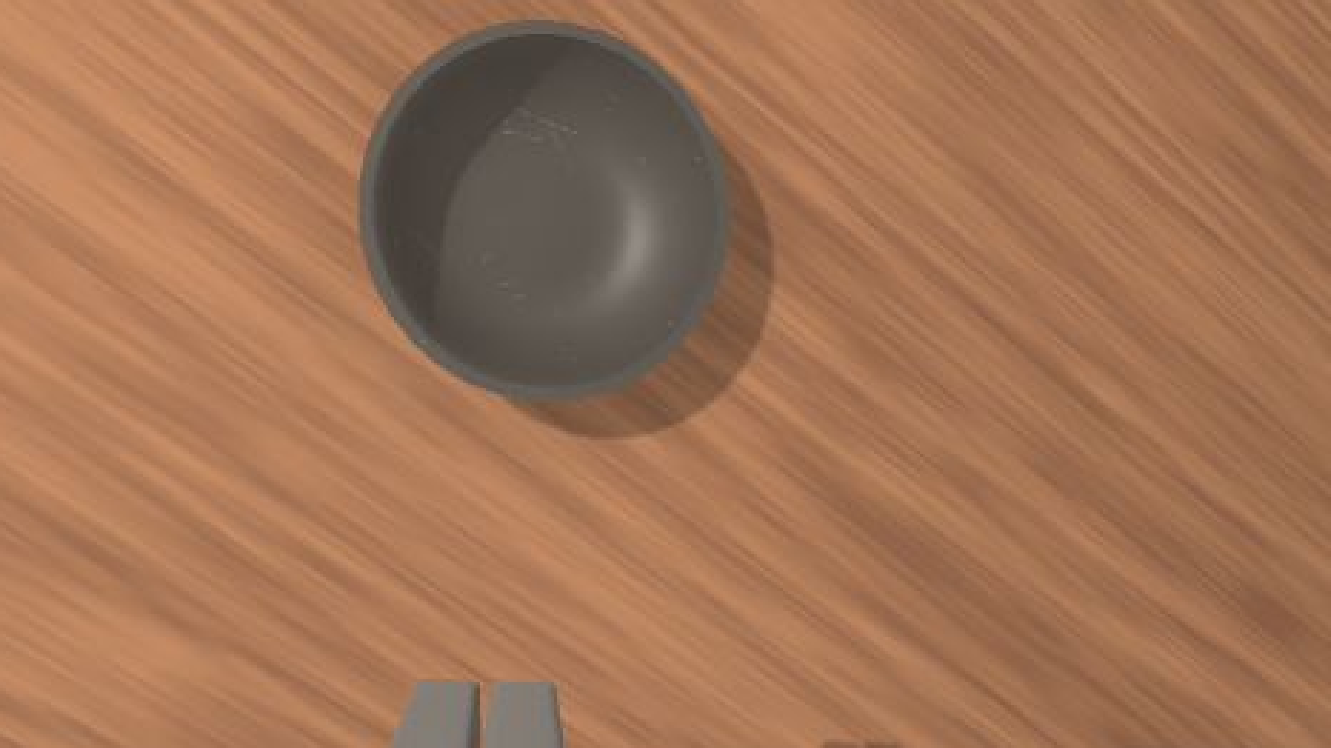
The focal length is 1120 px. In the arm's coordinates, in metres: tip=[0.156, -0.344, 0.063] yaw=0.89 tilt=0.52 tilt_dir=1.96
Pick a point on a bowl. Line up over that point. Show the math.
Bowl: at (544, 209)
Going straight down, the gripper lands at: (382, 527)
Gap right in the picture ≈ 0.035 m
Gap up in the picture ≈ 0.073 m
Picture right, in the arm's axes = (cos(yaw), sin(yaw)) = (cos(0.89), sin(0.89)) = (0.629, 0.777)
Picture up, in the arm's axes = (-sin(yaw), cos(yaw)) = (-0.777, 0.629)
Move = gap right * picture right + gap up * picture up = 0.035 * (0.629, 0.777) + 0.073 * (-0.777, 0.629) = (-0.035, 0.073) m
New position = tip + move = (0.156, -0.344) + (-0.035, 0.073) = (0.121, -0.271) m
Distance to move = sqrt((-0.035)^2 + 0.073^2) = 0.081 m
Lined up already (within 0.02 m)? 0.081 >= 0.02, so no
